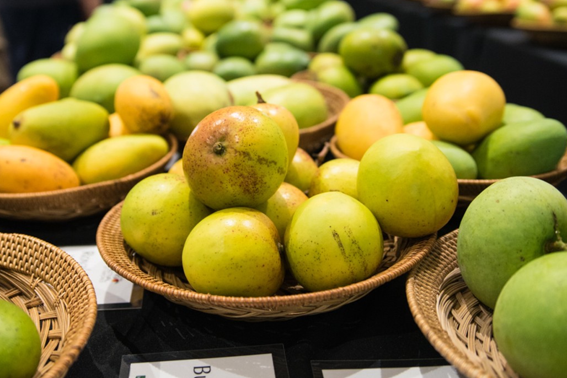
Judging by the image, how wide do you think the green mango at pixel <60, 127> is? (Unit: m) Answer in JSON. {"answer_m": 0.073}
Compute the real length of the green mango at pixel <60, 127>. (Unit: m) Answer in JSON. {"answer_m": 0.121}
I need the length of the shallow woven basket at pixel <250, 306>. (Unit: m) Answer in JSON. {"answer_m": 0.267}
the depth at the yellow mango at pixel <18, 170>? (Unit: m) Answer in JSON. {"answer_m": 0.760}
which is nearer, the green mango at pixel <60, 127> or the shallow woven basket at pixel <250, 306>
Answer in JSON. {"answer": "shallow woven basket"}
